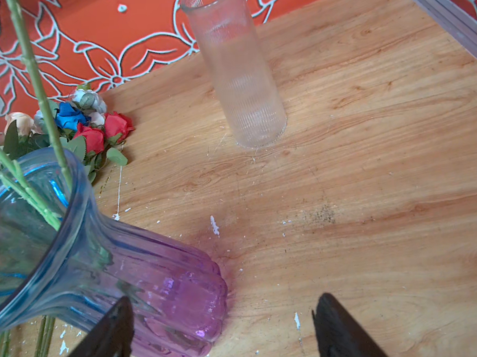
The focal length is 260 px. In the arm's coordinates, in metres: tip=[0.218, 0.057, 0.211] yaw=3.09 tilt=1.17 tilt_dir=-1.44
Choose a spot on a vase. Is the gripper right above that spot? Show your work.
Vase: at (63, 255)
Spot straight below the gripper: (309, 349)
Offset right in the picture ~ -0.072 m
Offset up in the picture ~ 0.022 m
Picture right, in the arm's axes = (cos(yaw), sin(yaw)) = (cos(3.09), sin(3.09)) = (-0.999, 0.052)
Picture up, in the arm's axes = (-sin(yaw), cos(yaw)) = (-0.052, -0.999)
Move = offset right * picture right + offset up * picture up = -0.072 * (-0.999, 0.052) + 0.022 * (-0.052, -0.999) = (0.071, -0.026) m
Target = tip + move = (0.218, 0.057) + (0.071, -0.026) = (0.289, 0.031) m
Distance to move = sqrt(0.071**2 + (-0.026)**2) = 0.076 m
Lined up (within 0.02 m)? 0.076 >= 0.02, so no
